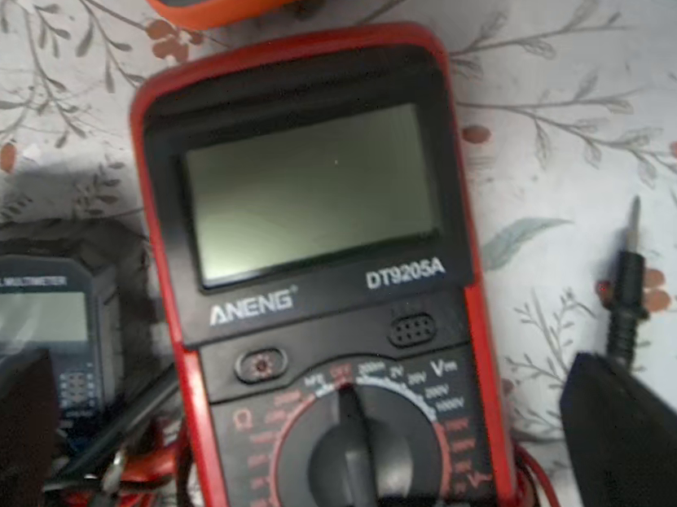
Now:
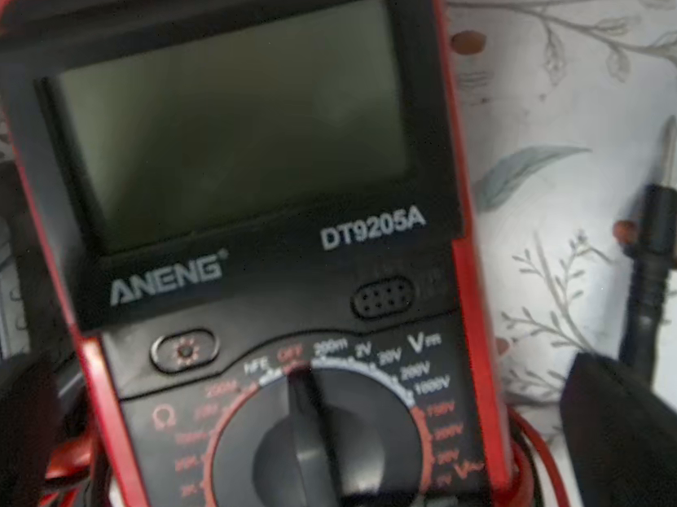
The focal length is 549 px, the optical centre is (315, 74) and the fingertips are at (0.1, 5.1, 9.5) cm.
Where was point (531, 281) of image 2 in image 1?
[530, 330]
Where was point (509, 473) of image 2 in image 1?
[513, 486]
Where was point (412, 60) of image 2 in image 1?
[435, 150]
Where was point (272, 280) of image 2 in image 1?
[328, 311]
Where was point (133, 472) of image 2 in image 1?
[215, 465]
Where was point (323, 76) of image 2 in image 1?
[371, 158]
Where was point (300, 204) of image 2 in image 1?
[352, 253]
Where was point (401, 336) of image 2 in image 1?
[425, 362]
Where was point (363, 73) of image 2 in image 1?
[400, 157]
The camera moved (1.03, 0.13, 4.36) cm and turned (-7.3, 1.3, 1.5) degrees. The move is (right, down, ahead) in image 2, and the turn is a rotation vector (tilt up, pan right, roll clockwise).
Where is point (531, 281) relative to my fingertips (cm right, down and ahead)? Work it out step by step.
In image 1: (530, 330)
Lens distortion: small, but non-square pixels can throw off triangulation
Depth by eye ≈ 14.9 cm
Right of the camera ≈ 5.9 cm
Down from the camera ≈ 5.2 cm
From the fingertips = (right, down, depth) − fingertips = (5.9, 5.2, 14.9) − (0.1, 5.1, 9.5) = (5.8, 0.1, 5.4) cm
Between the fingers? no
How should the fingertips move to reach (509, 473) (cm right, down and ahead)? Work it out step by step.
In image 1: (513, 486)
Lens distortion: small
Corrected for the turn = (513, 486) rotated by (7.3, -1.3, -1.5) degrees = (493, 379)
Parallax in y = 379 − 473 = -94 px
Pixels from centre = 379 − 74 = 305 px
Depth = (focal length × move down − pixels from centre × move ahead) / parallax = (549 × 0.13 − 305 × 4.36) / (-94) = (71.37 − 1329.8) / (-94) = -1258.43 / (-94) = 13.4 cm
Right of the camera ≈ 4.8 cm
Down from the camera ≈ 9.1 cm
From the fingertips = (right, down, depth) − fingertips = (4.8, 9.1, 13.4) − (0.1, 5.1, 9.5) = (4.7, 4.0, 3.9) cm
Between the fingers? no
